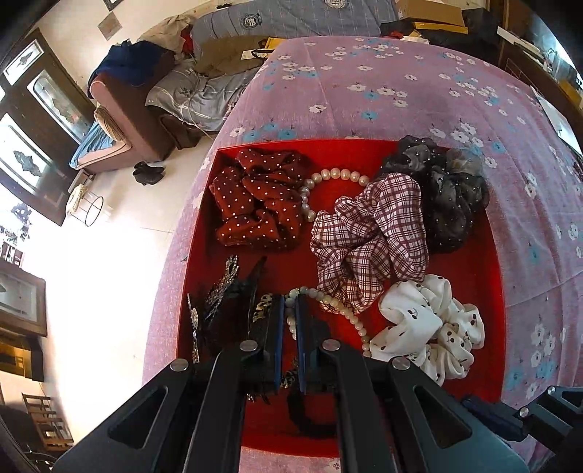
What distance is the spot at pixel column 144, row 278 from the camera at (mm)? No need to be exact. Answer in JSON.
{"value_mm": 1133}
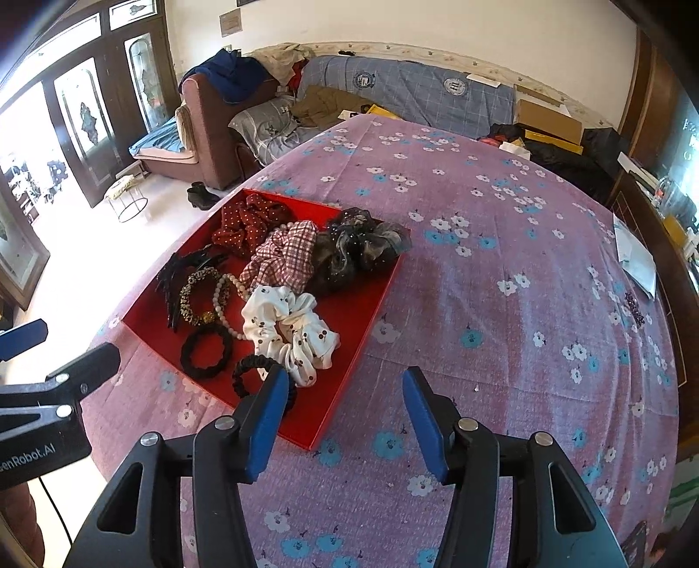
What distance is the spot at pixel column 394, row 275 from the camera at (mm)? No need to be exact. Answer in JSON.
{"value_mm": 285}
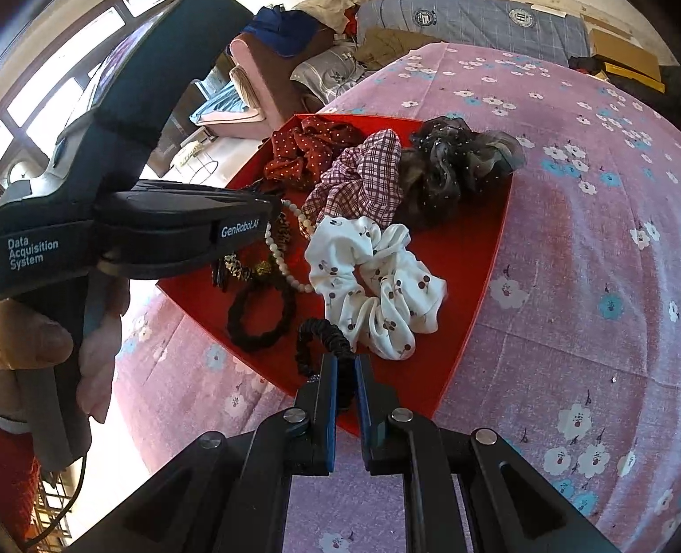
What distance is the spot at pixel column 238, row 378 from the camera at (mm)? No need to be exact. Answer in JSON.
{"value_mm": 178}
